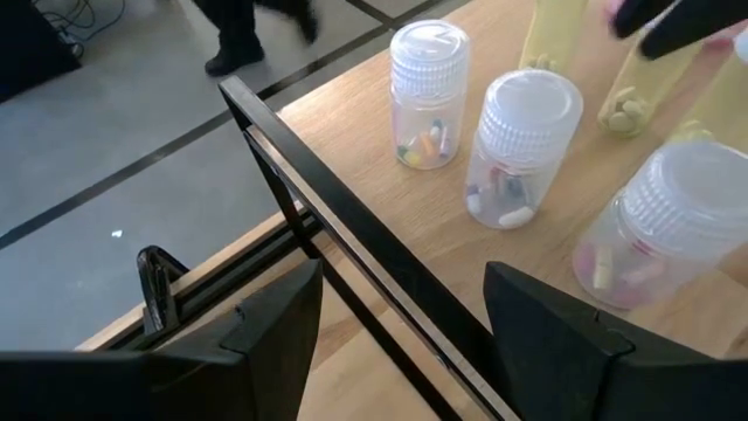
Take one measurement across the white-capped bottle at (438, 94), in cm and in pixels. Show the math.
True size ≈ 3.1 cm
Opposite edges: (392, 94), (464, 94)
Apparent size = 464 - 392 = 72 px
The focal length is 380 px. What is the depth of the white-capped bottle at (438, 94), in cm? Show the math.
Depth = focal length * true size / apparent size = 380 * 3.1 / 72 = 16.4 cm
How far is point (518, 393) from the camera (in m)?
0.088
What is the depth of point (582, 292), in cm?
15.1
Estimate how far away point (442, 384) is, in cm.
27.1
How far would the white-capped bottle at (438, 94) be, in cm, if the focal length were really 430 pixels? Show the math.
Depth = focal length * true size / apparent size = 430 * 3.1 / 72 = 18.5 cm
